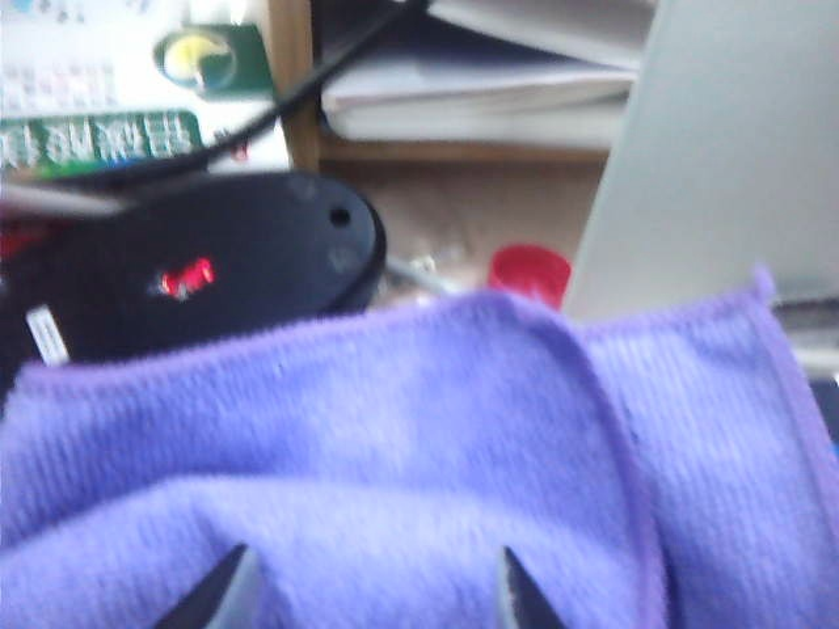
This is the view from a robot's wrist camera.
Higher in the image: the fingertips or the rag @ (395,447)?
In the image, the rag @ (395,447) appears higher than the fingertips.
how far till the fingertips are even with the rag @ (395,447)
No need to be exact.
Estimated 0.03 metres.
